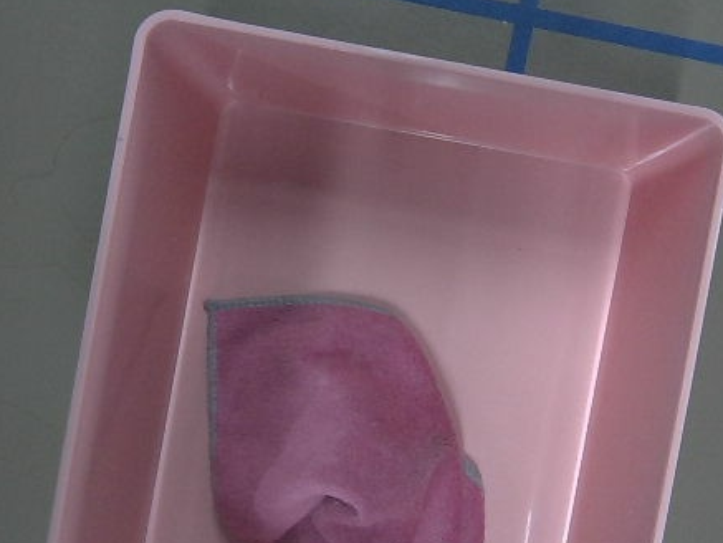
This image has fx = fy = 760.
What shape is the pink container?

It is rectangular with slightly rounded corners.

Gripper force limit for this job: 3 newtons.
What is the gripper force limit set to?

3 newtons

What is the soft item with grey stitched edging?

A pinkish-purple cloth

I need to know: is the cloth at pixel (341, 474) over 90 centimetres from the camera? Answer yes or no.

no

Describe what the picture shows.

A pinkish-purple cloth with grey edging lies in a pink plastic bin on a grey surface with blue lines at the top.

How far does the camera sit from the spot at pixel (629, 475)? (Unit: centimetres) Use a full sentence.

Along the camera's viewing axis, the spot at pixel (629, 475) is 33.6 centimetres out.

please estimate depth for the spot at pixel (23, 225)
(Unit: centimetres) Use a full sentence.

The spot at pixel (23, 225) sits 42.4 centimetres from the camera.

